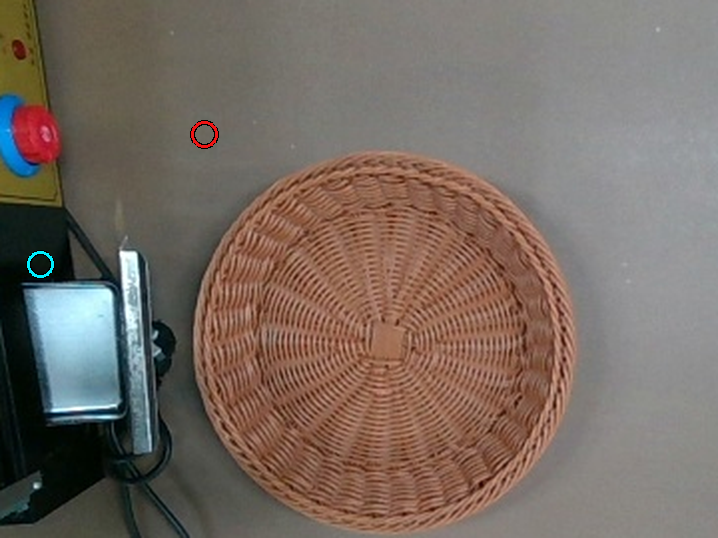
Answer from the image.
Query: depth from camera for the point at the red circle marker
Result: ~65.8 cm
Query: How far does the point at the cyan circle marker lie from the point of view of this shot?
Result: ~62.6 cm
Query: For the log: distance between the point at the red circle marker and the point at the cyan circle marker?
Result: ~16.1 cm
